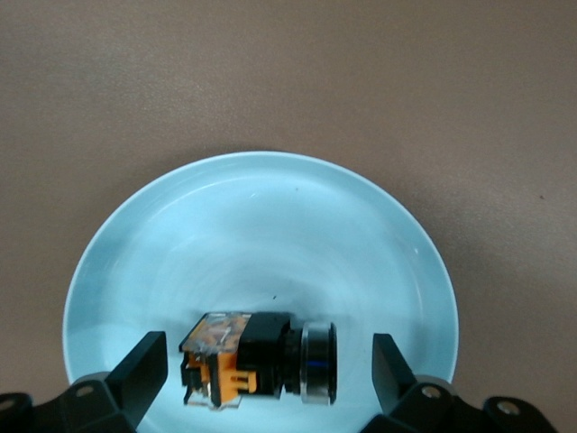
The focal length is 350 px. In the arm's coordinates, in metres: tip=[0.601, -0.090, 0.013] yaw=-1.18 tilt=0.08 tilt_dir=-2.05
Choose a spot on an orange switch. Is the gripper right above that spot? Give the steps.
Orange switch: pixel (258, 358)
Where the gripper would land: (269, 352)
Offset right in the image ≈ -0.004 m
Offset up in the image ≈ 0.006 m
Image right, in the arm's axes = (cos(yaw), sin(yaw)) = (cos(-1.18), sin(-1.18)) = (0.381, -0.925)
Image up, in the arm's axes = (-sin(yaw), cos(yaw)) = (0.925, 0.381)
Move = offset right * image right + offset up * image up = -0.004 * (0.381, -0.925) + 0.006 * (0.925, 0.381) = (0.004, 0.006) m
Target = tip + move = (0.601, -0.090) + (0.004, 0.006) = (0.605, -0.084) m
Distance to move = sqrt(0.004^2 + 0.006^2) = 0.007 m
Lined up (within 0.02 m)? 0.007 < 0.02, so yes
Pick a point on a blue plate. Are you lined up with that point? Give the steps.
Blue plate: pixel (261, 225)
Where the gripper would land: (269, 352)
Offset right in the image ≈ -0.002 m
Offset up in the image ≈ 0.058 m
Image right, in the arm's axes = (cos(yaw), sin(yaw)) = (cos(-1.18), sin(-1.18)) = (0.381, -0.925)
Image up, in the arm's axes = (-sin(yaw), cos(yaw)) = (0.925, 0.381)
Move = offset right * image right + offset up * image up = -0.002 * (0.381, -0.925) + 0.058 * (0.925, 0.381) = (0.053, 0.024) m
Target = tip + move = (0.601, -0.090) + (0.053, 0.024) = (0.654, -0.066) m
Distance to move = sqrt(0.053^2 + 0.024^2) = 0.058 m
Lined up (within 0.02 m)? 0.058 >= 0.02, so no
